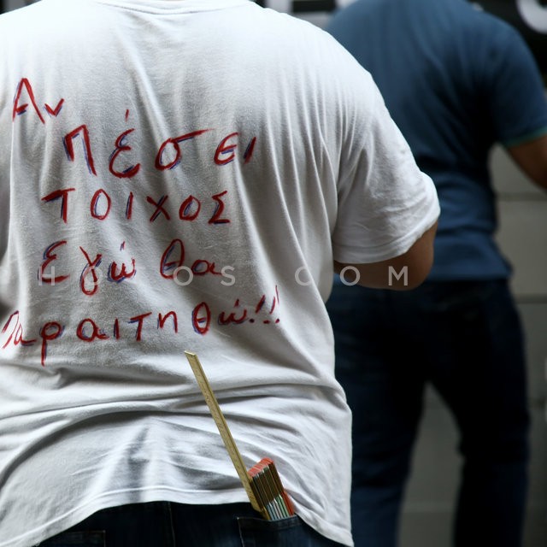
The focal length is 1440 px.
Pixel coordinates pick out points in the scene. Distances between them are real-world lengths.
**Question:** Length of the straight line joining point column 402, row 275 and point column 259, row 115?
**Answer:** 1 foot.

**Question:** depth from camera for the wooden stick near column 223, row 430
a: 5 feet
b: 8 feet
c: 13 feet
d: 3 feet
**Answer:** a

**Question:** Tell me how far into the scene point column 259, row 115 sits, measured from the camera.
a: 2 feet
b: 4 feet
c: 5 feet
d: 8 feet
**Answer:** c

**Question:** What is the depth value of point column 226, row 92?
a: 12 feet
b: 3 feet
c: 5 feet
d: 24 feet
**Answer:** c

**Question:** Does point column 9, row 296 lie beyond 12 feet of the camera?
a: No
b: Yes
**Answer:** a

